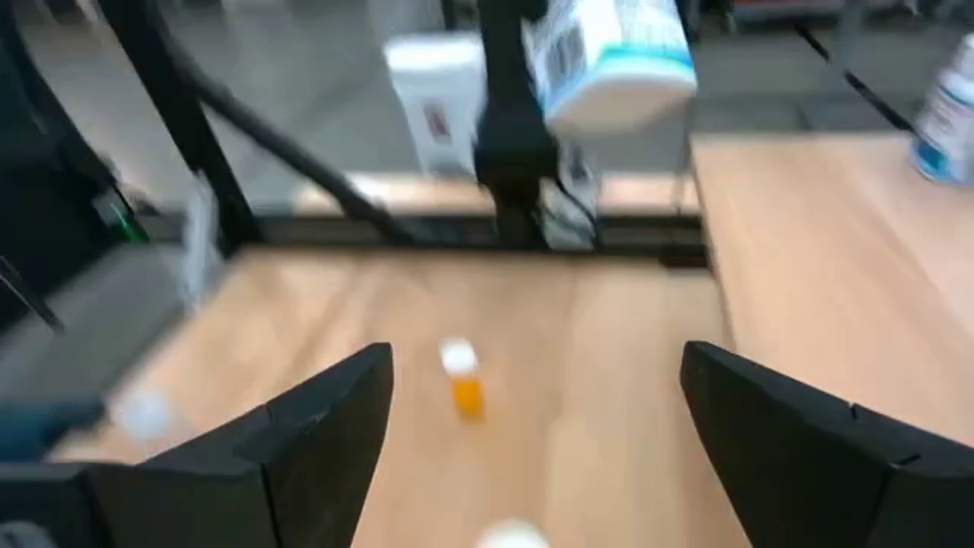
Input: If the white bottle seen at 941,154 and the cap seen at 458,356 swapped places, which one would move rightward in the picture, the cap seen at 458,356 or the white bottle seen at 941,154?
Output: the cap
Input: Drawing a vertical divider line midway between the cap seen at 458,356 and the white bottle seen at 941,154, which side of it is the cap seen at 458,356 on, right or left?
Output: left
